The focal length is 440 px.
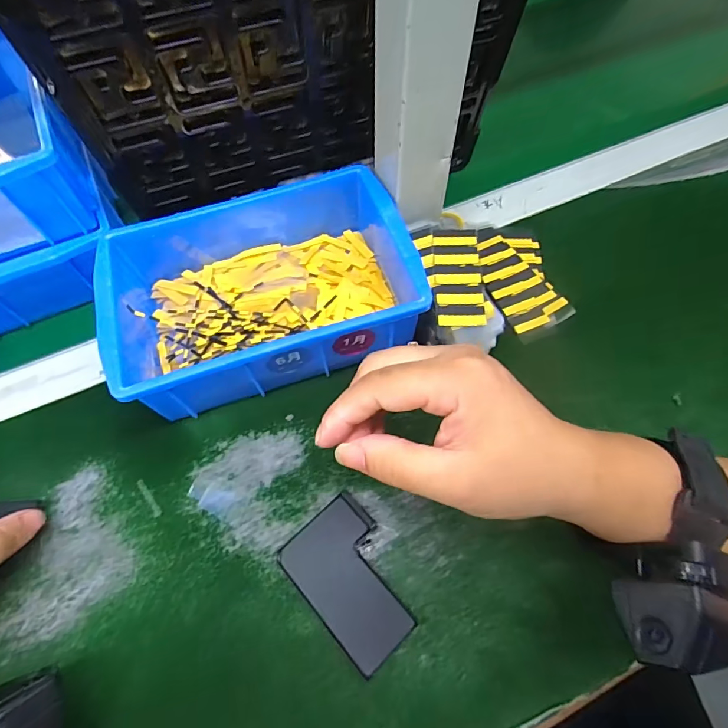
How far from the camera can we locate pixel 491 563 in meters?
0.248

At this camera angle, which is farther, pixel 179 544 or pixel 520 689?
pixel 179 544

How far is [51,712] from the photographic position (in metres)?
0.192

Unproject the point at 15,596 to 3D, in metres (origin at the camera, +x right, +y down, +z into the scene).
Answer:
(-0.200, 0.134, 0.250)

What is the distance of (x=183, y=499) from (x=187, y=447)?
0.111 ft

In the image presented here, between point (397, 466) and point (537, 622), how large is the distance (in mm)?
132

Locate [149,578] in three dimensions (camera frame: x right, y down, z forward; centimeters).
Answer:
(-12.4, 12.4, 25.1)

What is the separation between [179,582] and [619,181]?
47.1 centimetres

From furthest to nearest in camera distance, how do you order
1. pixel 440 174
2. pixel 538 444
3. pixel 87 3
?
pixel 440 174 > pixel 87 3 > pixel 538 444

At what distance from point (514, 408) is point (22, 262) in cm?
33.1

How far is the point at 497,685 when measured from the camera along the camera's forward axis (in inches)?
8.71

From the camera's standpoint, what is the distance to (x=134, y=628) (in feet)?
0.780

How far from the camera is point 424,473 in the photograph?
0.584 feet

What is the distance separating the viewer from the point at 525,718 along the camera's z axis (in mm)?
214

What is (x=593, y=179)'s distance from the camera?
401mm

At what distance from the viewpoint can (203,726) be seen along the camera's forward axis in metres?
0.218

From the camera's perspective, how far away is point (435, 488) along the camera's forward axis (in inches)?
6.96

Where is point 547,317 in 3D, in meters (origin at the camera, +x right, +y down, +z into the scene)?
(0.136, -0.034, 0.323)

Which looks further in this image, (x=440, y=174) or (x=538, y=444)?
(x=440, y=174)

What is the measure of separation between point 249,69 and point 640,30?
1333 mm

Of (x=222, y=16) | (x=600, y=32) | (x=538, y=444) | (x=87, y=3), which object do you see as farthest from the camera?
(x=600, y=32)

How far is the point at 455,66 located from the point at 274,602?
0.313 m

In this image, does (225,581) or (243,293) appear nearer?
(225,581)
